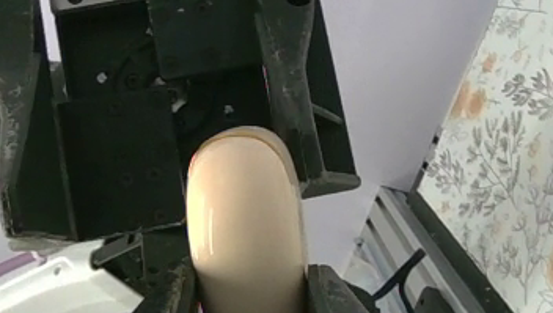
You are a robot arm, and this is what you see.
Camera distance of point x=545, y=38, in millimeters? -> around 544mm
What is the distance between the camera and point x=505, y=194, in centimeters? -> around 53.4cm
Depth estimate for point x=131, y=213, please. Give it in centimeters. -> around 23.1cm
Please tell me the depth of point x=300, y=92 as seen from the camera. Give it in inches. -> around 7.2in
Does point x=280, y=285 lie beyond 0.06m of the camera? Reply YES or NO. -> YES
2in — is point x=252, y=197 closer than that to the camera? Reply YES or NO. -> NO
